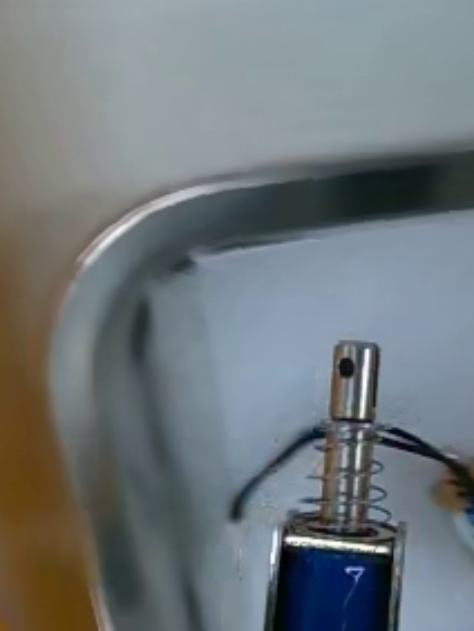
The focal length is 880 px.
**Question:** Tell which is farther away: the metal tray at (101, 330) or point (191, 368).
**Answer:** Point (191, 368).

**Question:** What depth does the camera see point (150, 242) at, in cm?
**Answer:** 16.1 centimeters.

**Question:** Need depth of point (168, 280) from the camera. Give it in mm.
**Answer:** 192 millimeters.

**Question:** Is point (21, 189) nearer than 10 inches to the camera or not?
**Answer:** Yes.

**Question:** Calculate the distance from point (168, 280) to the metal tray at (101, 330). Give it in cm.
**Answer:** 2.8 centimeters.

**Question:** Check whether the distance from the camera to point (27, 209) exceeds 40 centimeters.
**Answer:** No.

